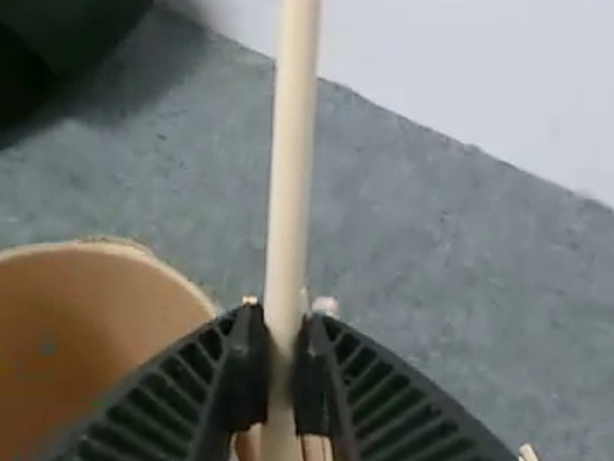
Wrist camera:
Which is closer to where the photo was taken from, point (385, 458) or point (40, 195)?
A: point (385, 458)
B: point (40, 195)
A: point (385, 458)
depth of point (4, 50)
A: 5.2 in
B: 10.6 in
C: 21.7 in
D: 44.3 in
C: 21.7 in
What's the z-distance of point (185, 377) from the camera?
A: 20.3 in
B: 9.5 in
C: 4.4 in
C: 4.4 in
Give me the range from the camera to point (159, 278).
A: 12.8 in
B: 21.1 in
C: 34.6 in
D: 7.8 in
D: 7.8 in
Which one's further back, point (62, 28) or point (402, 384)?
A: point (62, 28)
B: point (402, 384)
A: point (62, 28)
